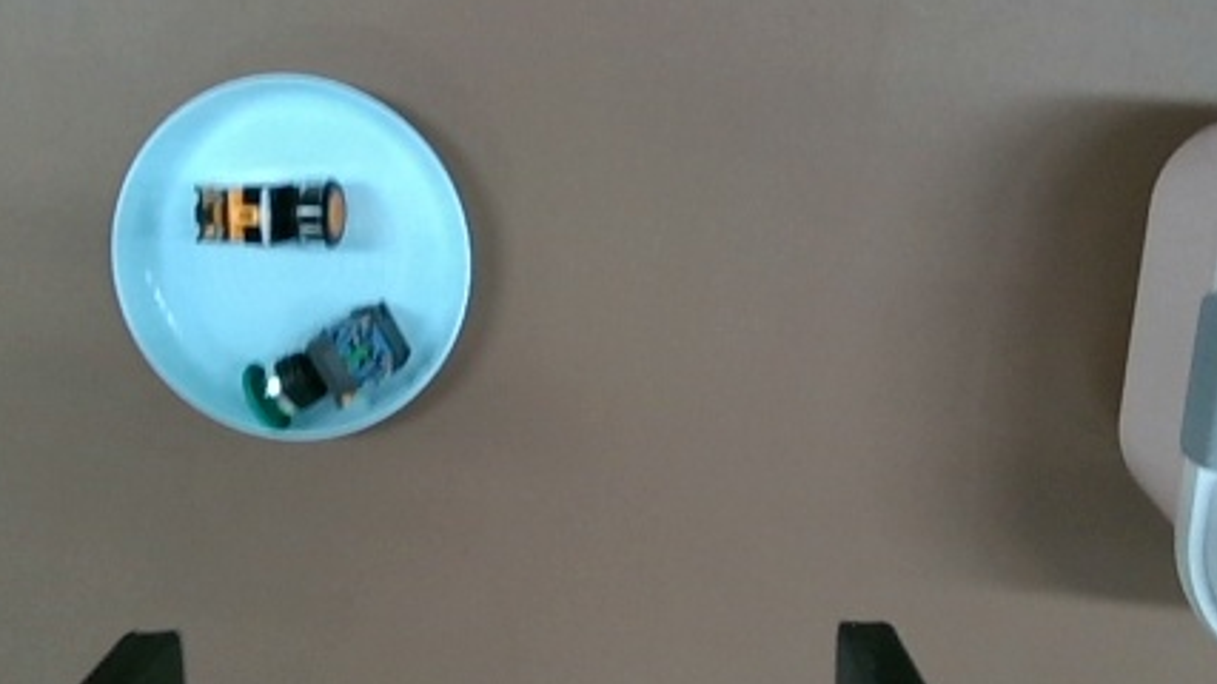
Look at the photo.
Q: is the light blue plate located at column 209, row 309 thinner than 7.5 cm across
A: no
